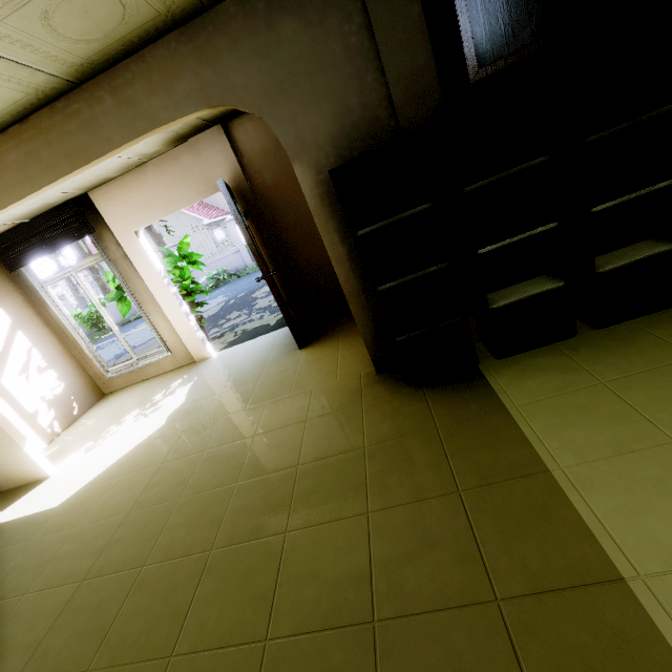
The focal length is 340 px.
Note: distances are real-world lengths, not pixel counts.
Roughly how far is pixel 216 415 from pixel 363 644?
265cm

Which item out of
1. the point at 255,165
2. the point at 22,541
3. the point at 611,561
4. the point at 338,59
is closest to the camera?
the point at 611,561

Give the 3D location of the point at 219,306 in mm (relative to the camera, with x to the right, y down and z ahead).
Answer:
(-3893, -1004, 11273)

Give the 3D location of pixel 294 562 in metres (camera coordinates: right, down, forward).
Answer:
(-0.22, 1.18, 1.75)

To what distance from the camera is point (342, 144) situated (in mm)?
2322

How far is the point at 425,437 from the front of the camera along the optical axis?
2.16 meters

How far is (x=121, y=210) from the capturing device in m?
4.55

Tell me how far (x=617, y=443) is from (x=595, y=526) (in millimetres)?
485

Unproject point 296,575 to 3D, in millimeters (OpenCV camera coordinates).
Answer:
(-198, 1204, 1687)

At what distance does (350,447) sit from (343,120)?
2.24 metres

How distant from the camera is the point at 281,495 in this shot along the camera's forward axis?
2.21 m

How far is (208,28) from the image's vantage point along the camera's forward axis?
209cm

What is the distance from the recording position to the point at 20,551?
2.77 metres

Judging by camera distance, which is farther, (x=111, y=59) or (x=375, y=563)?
(x=111, y=59)

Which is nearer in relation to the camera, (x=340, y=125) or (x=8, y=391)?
(x=340, y=125)

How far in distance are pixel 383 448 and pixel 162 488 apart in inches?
75.3

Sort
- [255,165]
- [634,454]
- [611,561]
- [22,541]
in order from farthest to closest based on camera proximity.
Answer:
[255,165]
[22,541]
[634,454]
[611,561]

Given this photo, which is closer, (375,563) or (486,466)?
(375,563)

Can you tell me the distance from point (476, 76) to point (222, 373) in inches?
161

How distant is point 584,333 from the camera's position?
2455 mm

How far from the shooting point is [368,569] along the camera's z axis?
158 centimetres

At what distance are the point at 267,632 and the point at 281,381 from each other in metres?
2.33

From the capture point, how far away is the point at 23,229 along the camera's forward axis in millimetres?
4629
